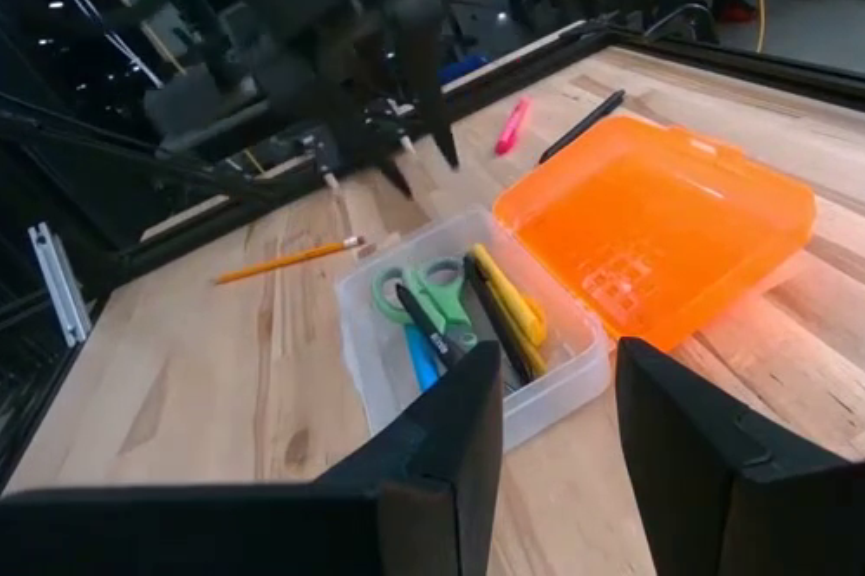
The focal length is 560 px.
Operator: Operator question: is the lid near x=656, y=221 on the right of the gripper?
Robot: yep
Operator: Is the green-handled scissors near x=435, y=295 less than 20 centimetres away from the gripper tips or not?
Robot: nope
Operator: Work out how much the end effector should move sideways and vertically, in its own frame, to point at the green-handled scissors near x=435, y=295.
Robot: left by 2.3 inches / down by 4.2 inches
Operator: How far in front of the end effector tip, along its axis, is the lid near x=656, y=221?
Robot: approximately 11.2 inches
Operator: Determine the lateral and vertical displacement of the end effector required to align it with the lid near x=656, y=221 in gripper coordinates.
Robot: right by 3.8 inches / down by 2.2 inches
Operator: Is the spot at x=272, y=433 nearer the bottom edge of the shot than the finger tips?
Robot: yep
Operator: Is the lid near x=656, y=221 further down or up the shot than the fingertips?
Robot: up
